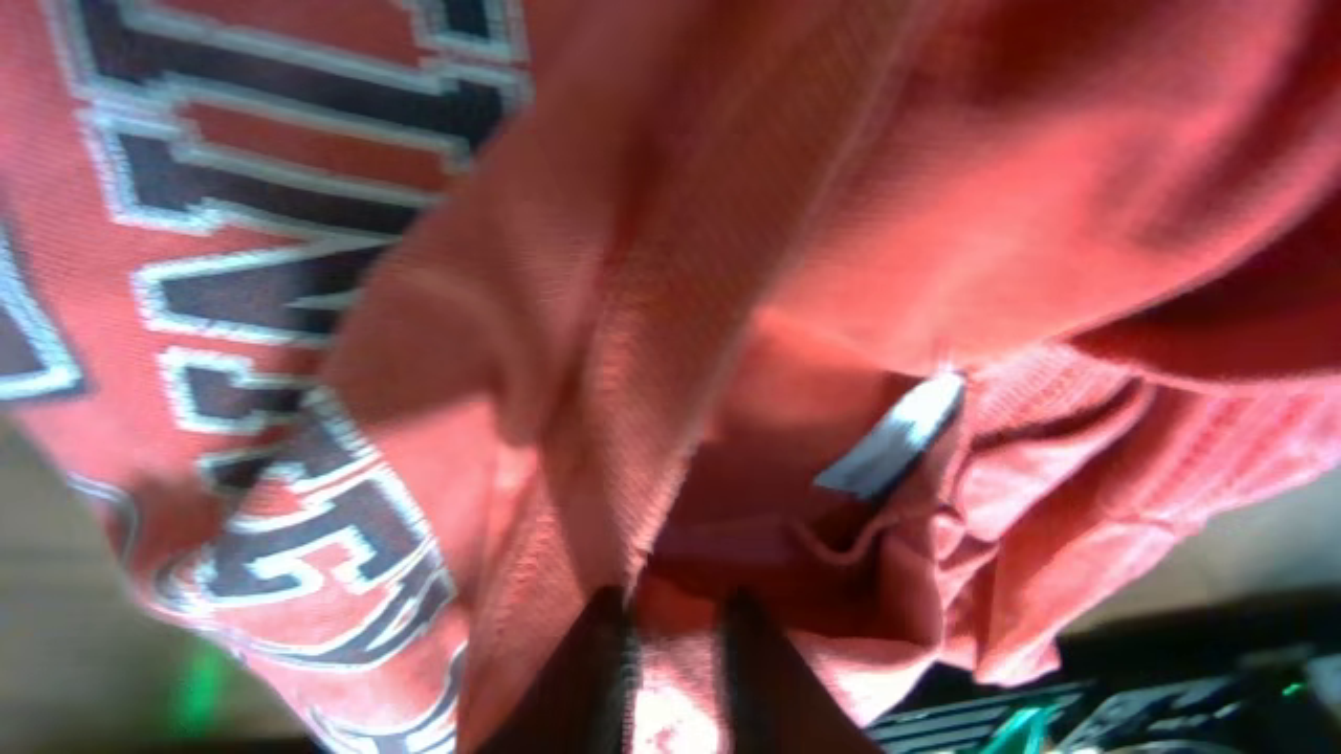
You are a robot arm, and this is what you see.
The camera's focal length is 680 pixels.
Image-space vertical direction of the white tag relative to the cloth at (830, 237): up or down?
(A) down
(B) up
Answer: A
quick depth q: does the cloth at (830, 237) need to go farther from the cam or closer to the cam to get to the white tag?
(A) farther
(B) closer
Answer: A
